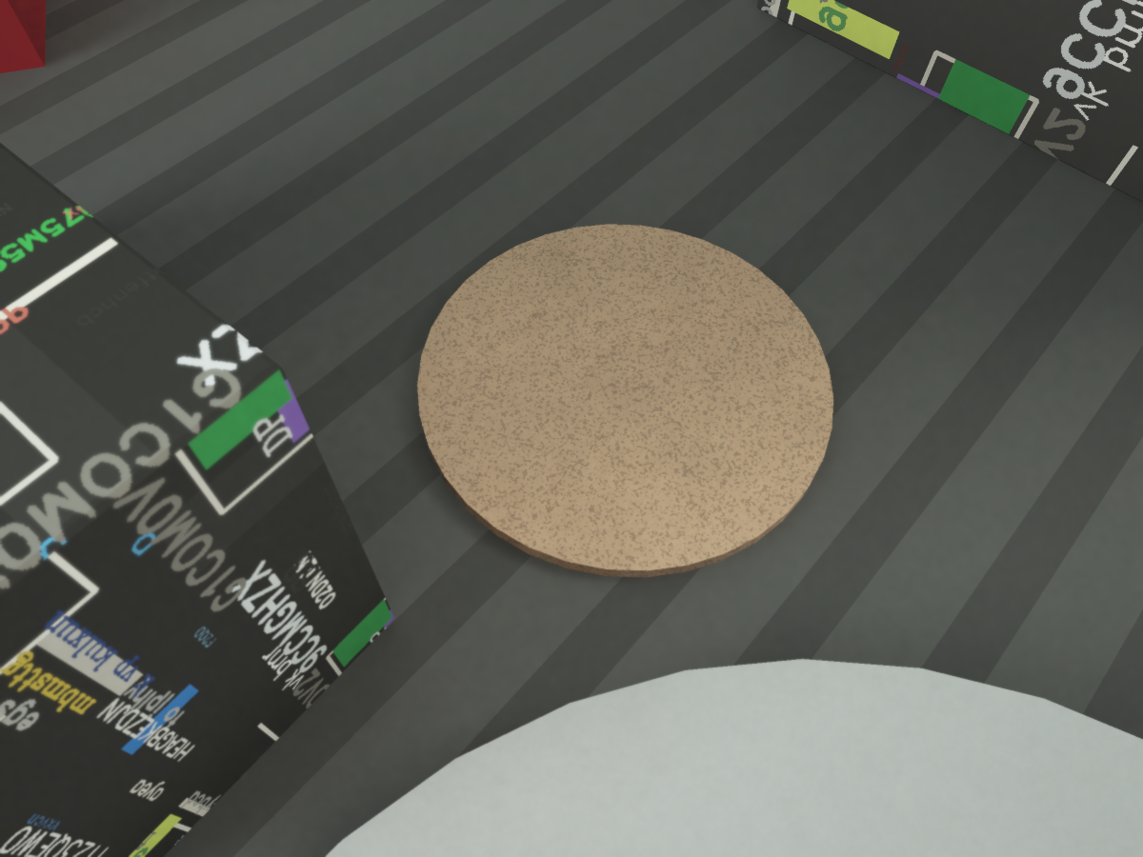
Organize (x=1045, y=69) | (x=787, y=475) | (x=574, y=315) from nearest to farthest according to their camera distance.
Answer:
(x=787, y=475)
(x=574, y=315)
(x=1045, y=69)

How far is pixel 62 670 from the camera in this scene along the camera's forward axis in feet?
0.362

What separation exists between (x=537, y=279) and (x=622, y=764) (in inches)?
5.03

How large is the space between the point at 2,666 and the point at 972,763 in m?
0.157

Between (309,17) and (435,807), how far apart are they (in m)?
0.260

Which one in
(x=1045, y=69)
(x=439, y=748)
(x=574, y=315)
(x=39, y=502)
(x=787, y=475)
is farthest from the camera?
(x=1045, y=69)

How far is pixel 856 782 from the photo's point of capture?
16.3 centimetres

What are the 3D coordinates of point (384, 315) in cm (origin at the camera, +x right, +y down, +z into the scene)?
(-5.0, -3.0, 23.5)

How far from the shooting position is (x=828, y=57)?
0.967ft

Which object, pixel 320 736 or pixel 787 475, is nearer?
pixel 320 736

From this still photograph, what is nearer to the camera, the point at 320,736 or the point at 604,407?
the point at 320,736

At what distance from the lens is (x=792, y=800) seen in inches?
6.39

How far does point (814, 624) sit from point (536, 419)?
0.079 m

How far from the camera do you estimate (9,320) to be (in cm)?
11.2

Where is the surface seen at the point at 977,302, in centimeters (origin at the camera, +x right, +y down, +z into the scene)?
(11.1, -3.4, 24.2)

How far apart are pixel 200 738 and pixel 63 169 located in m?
0.190

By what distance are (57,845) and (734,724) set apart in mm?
113

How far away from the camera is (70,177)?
25.9 cm

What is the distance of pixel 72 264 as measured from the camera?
11.7 cm

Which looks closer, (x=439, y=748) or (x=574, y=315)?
(x=439, y=748)

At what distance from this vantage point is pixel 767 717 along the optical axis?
16.6 cm

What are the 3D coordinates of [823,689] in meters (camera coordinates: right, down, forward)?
(0.048, 0.049, 0.167)

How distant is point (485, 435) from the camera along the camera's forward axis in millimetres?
212
